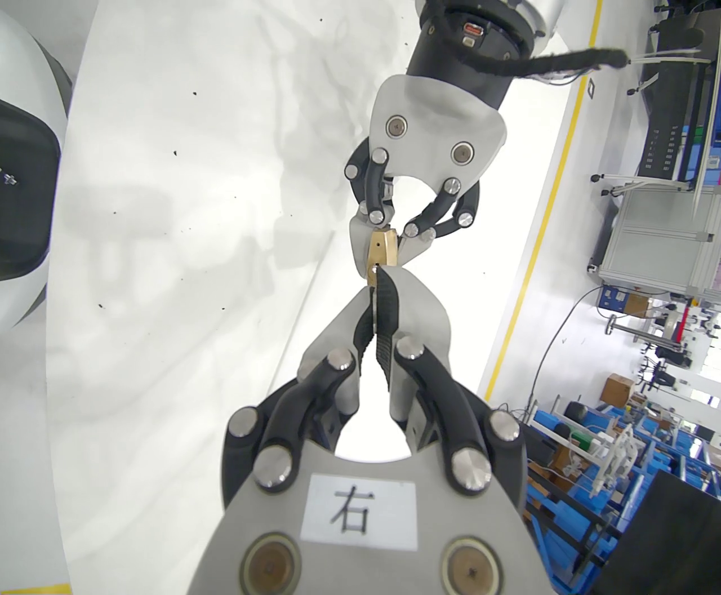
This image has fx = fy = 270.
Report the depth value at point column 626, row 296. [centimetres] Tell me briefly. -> The range from the camera to point column 626, row 296 is 312 cm.
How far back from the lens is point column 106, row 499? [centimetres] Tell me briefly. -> From where the picture was taken, point column 106, row 499 is about 23 cm away.
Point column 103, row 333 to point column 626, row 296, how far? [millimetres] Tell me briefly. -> The Euclidean distance from point column 103, row 333 to point column 626, row 296 measures 4520 mm.
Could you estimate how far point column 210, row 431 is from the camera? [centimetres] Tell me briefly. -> In this image, the depth of point column 210, row 431 is roughly 27 cm.
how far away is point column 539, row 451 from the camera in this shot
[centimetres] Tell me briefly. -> Relative to the camera, point column 539, row 451 sits at a depth of 194 cm.
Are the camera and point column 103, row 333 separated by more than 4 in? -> yes
